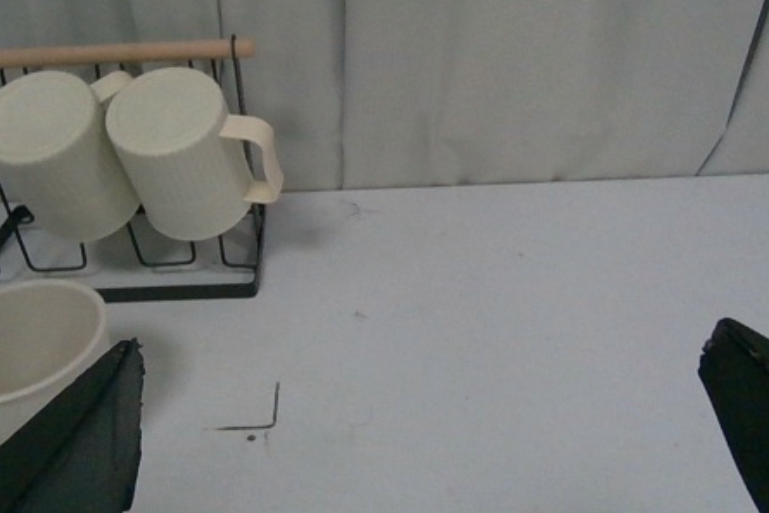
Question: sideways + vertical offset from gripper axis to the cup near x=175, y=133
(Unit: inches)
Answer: left: 4.2 in, down: 4.3 in

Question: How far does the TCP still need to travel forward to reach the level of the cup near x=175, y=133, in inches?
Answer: 11.8 in

